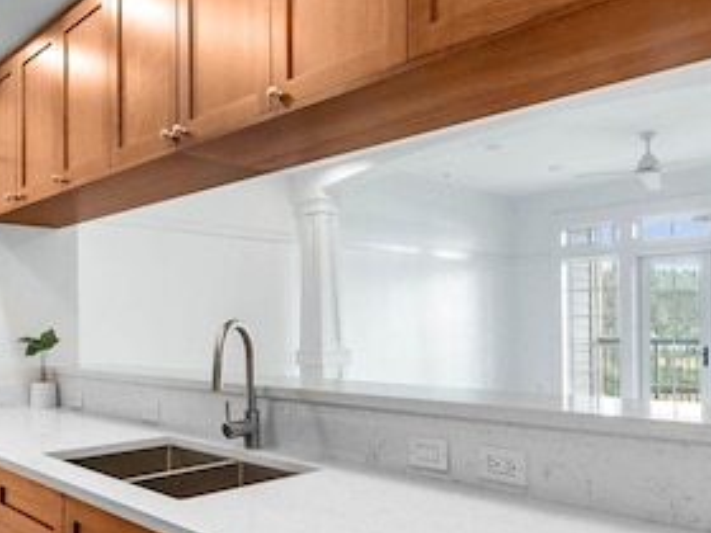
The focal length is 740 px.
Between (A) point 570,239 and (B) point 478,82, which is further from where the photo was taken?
(A) point 570,239

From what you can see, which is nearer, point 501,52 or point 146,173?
point 501,52

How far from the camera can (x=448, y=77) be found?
1.53m

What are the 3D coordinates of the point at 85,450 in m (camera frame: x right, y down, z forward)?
(-0.80, 0.55, 2.10)

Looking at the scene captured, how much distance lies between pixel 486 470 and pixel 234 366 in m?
3.90

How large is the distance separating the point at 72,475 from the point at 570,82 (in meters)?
1.43

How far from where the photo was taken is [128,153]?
7.22 ft

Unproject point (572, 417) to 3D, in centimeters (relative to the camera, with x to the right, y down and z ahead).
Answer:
(42, 30, 143)

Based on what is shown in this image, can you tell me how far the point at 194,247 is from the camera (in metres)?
5.17

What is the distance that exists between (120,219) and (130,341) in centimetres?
76

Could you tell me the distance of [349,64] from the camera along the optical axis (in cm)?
155

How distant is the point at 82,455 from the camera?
2.08 meters

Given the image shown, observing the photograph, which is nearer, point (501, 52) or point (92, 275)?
point (501, 52)

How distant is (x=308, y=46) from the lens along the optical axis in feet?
5.40

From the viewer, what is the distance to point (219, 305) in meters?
5.37

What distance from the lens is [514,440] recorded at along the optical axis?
5.03 ft

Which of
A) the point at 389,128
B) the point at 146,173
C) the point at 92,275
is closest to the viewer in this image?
the point at 389,128

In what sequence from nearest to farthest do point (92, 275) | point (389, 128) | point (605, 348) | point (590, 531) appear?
point (590, 531) < point (389, 128) < point (92, 275) < point (605, 348)

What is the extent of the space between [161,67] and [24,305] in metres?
1.66

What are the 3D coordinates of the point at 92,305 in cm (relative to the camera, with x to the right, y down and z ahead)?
(-156, 24, 430)

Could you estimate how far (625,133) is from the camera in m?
5.72

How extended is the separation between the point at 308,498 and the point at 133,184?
55.3 inches

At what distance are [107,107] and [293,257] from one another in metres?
3.83
